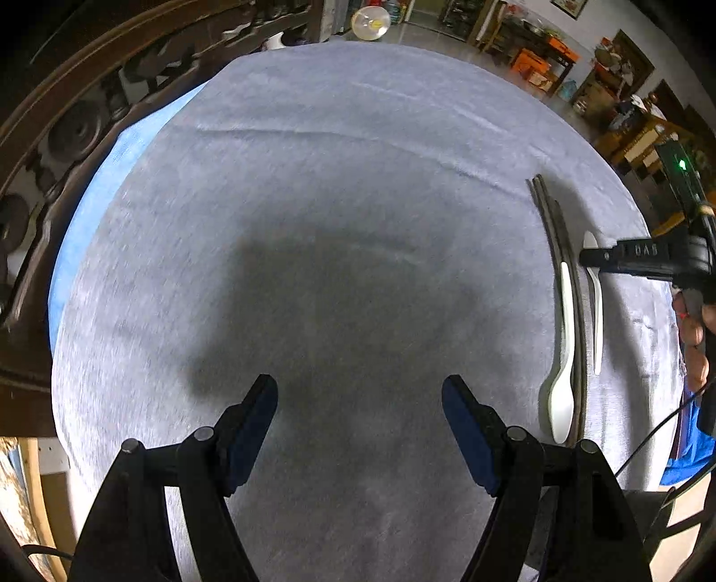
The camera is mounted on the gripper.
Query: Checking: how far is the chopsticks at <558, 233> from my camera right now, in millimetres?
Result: 206
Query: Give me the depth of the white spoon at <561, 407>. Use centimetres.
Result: 15.3
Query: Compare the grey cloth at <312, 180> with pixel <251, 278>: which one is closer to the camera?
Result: pixel <251, 278>
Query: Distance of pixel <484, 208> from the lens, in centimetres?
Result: 19.6
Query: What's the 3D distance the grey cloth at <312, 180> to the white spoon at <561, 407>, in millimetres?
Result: 246
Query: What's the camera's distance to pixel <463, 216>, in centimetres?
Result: 18.8
